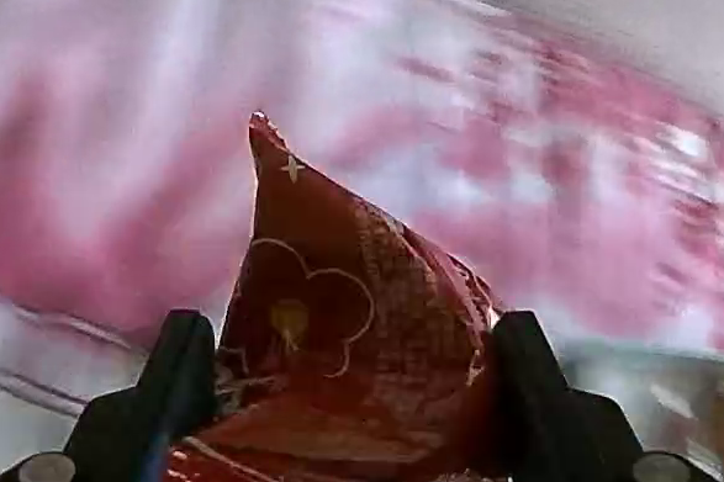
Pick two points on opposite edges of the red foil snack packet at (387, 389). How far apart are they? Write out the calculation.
True size ~ 4.5 cm
Opposite edges: (219, 348), (496, 416)
Apparent size = sqrt((496 - 219)**2 + (416 - 348)**2) = 285 px
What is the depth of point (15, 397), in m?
0.195
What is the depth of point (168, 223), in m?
0.248
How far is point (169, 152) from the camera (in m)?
0.259
